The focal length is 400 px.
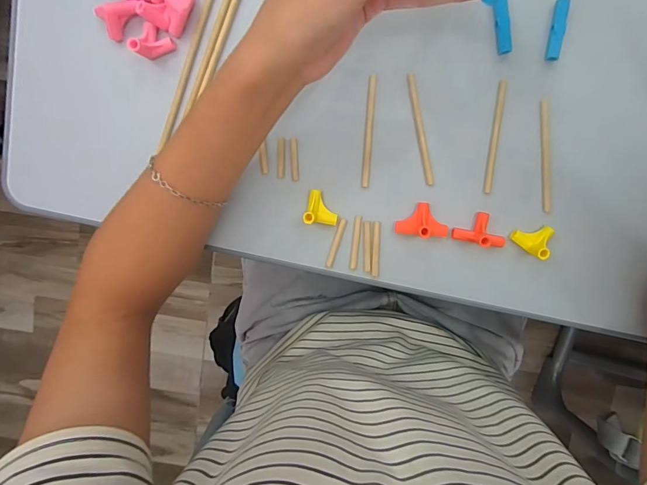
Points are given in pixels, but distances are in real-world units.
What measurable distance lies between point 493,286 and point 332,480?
0.194 metres

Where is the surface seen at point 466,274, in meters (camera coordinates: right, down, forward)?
(0.122, 0.027, 0.327)

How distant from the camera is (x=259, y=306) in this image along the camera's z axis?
0.544 metres

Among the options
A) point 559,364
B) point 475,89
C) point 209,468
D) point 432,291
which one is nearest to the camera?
point 209,468

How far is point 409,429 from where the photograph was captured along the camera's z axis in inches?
10.87

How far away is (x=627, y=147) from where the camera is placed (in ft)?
0.977

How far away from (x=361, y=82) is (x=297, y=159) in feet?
0.253

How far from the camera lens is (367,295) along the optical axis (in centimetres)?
52.2

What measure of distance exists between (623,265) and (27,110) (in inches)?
20.07

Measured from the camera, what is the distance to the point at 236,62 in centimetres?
22.7

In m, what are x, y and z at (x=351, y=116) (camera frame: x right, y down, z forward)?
(0.023, -0.099, 0.312)

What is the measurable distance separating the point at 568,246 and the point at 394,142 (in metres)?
0.166

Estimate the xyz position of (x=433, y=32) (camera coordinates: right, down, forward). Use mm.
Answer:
(84, -159, 295)

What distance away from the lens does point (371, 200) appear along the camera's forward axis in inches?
12.72

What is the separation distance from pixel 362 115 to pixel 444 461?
0.251 m

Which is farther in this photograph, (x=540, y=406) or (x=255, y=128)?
(x=540, y=406)

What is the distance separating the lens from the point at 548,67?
0.968 feet

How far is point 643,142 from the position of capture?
29.4 cm

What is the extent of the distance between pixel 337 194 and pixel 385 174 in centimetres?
4.2

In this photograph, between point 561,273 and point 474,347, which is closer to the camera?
point 561,273

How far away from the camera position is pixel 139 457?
0.798 feet

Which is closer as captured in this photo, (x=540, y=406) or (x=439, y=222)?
(x=439, y=222)

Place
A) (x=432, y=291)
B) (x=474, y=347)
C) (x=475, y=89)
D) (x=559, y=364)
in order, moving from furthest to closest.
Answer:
(x=559, y=364), (x=474, y=347), (x=432, y=291), (x=475, y=89)
